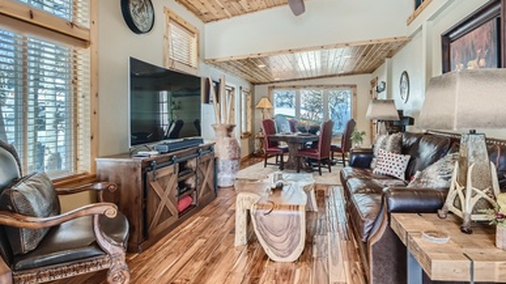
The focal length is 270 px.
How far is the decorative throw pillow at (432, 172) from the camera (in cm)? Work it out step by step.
Edge pixels: (407, 186), (458, 156)
Actual size ≈ 41.6 cm
Apparent size = √((458 - 407)² + (186 - 156)²) = 59 px
Depth = focal length · actual size / apparent size = 270 · 41.6 / 59 = 190.4 cm
